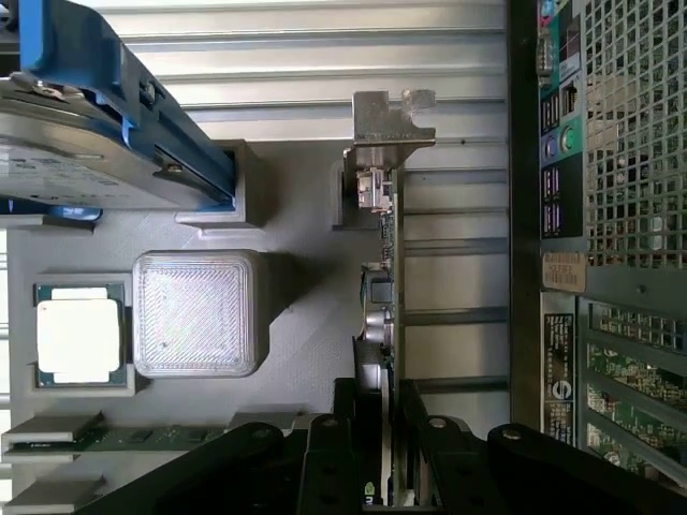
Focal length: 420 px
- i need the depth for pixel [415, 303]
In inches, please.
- 9 inches.
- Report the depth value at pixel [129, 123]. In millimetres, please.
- 101 millimetres.
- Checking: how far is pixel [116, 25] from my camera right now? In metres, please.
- 0.24 metres.
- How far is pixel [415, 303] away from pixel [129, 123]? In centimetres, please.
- 18 centimetres.
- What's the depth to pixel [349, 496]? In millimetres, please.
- 75 millimetres.
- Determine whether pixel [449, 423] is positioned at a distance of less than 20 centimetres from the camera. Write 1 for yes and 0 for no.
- 1
